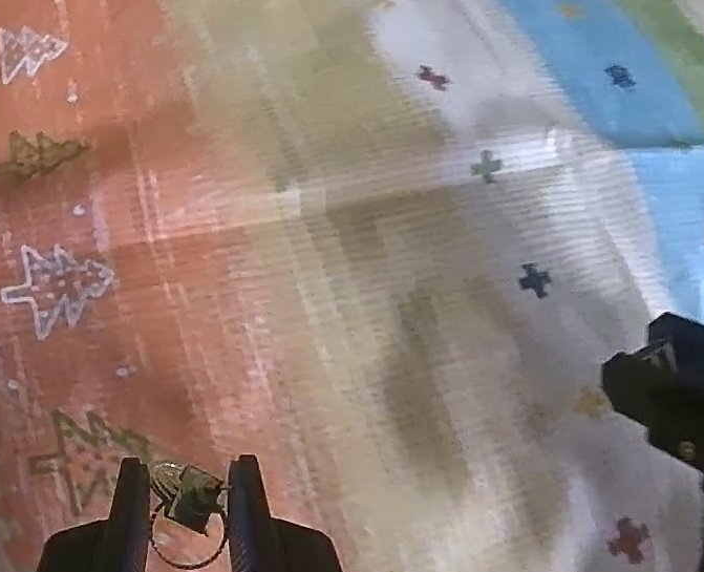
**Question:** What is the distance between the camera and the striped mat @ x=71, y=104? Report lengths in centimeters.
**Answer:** 25.8 centimeters.

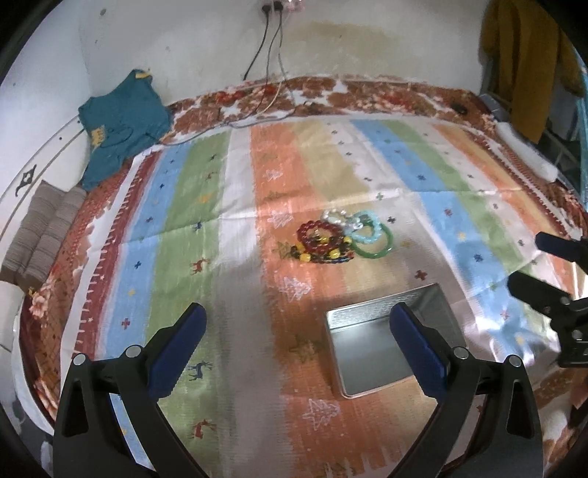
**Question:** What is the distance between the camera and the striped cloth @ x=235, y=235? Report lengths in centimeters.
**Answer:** 35.6 centimeters.

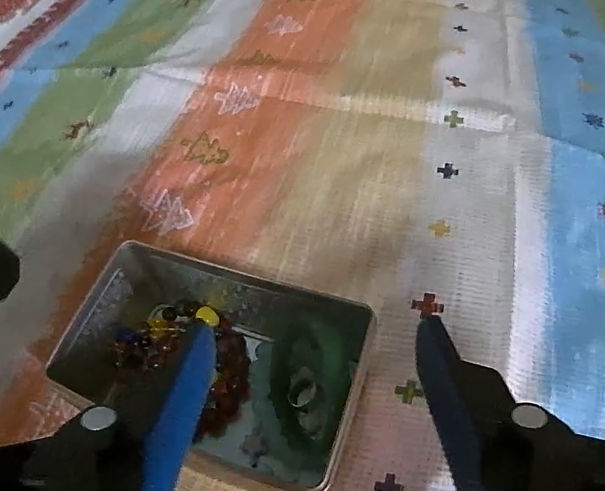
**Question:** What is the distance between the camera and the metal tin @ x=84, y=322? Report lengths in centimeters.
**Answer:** 21.3 centimeters.

